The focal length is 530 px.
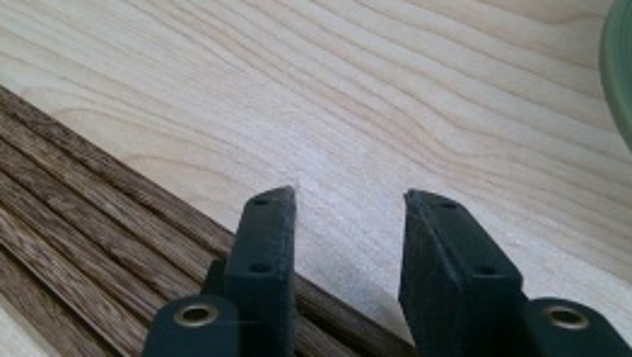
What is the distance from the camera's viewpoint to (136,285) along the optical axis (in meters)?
0.119

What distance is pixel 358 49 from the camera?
16.4cm

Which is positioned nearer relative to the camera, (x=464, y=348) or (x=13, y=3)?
(x=464, y=348)

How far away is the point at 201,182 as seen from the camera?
0.136m

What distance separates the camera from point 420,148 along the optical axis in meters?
0.141

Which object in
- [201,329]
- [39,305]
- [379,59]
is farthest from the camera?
[379,59]

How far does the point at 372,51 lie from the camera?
16.3 centimetres

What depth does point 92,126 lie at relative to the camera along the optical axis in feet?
0.488

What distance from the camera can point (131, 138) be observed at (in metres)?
0.145

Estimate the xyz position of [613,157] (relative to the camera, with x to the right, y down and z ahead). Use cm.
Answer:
(7.7, -0.5, 13.8)

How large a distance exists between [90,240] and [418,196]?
8.2 cm

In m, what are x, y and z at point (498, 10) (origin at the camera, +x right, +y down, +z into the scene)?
(0.058, -0.053, 0.172)

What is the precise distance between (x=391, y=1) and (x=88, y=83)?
99 mm

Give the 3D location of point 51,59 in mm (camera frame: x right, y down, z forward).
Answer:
(-83, -37, 165)

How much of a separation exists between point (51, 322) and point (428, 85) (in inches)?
4.56

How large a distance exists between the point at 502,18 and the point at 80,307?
0.486ft

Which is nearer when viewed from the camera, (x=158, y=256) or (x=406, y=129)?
(x=158, y=256)

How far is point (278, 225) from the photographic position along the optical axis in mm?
86

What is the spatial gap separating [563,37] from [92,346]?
157mm

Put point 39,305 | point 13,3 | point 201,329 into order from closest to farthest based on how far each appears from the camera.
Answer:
1. point 201,329
2. point 39,305
3. point 13,3

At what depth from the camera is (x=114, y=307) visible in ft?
0.379

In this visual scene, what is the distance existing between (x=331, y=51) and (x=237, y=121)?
0.038 m

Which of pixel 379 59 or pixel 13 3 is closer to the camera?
pixel 379 59
